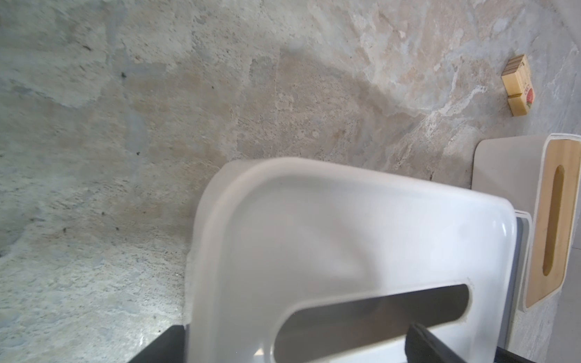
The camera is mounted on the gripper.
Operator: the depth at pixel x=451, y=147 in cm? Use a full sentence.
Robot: The distance from the camera to pixel x=451, y=147 is 25.2 cm.
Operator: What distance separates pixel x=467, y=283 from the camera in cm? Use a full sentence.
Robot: Pixel x=467, y=283 lies at roughly 13.6 cm from the camera.
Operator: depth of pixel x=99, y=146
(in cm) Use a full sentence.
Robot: Pixel x=99, y=146 is at a depth of 12.1 cm.
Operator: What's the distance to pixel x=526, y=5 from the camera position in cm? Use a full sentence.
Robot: The camera is separated from pixel x=526, y=5 by 29.9 cm.
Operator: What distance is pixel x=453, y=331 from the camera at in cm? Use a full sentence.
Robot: The distance from the camera to pixel x=453, y=331 is 13.2 cm.
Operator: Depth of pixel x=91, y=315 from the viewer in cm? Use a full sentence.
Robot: From the lens, pixel x=91, y=315 is about 12.1 cm away.
